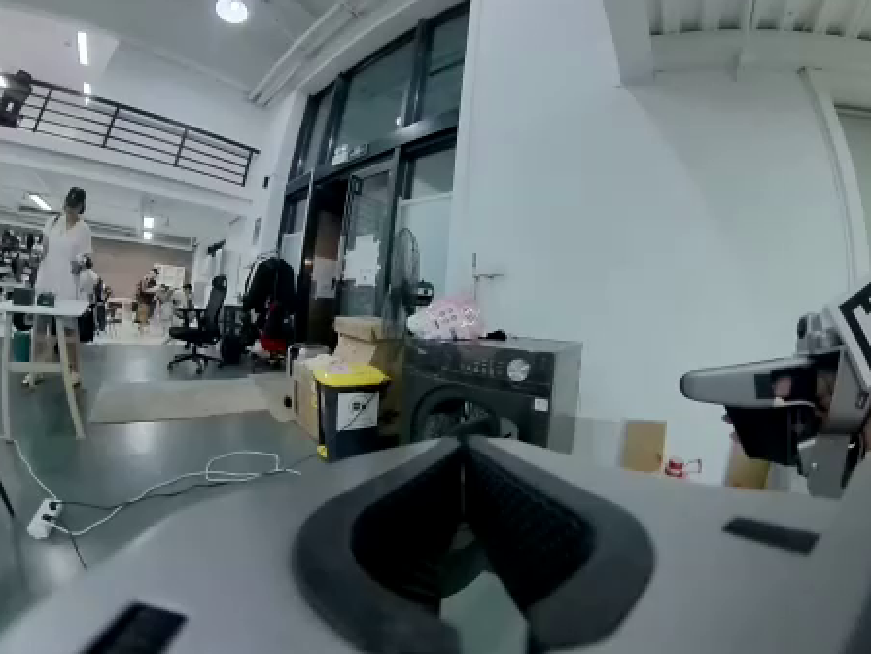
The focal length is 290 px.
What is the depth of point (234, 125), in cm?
422.0
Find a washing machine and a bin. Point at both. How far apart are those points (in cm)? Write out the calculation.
Washing machine: pixel (516, 388), depth ≈ 85.8 cm
Bin: pixel (350, 392), depth ≈ 149.8 cm
Difference in the image plane ≈ 79.5 cm
Depth difference = 149.8 − 85.8 = 64.0 cm
Distance = √(difference in the image plane² + depth difference²) = √(79.5² + 64.0²) = 102.1 cm
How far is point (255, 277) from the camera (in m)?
3.25
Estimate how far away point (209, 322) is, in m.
2.97
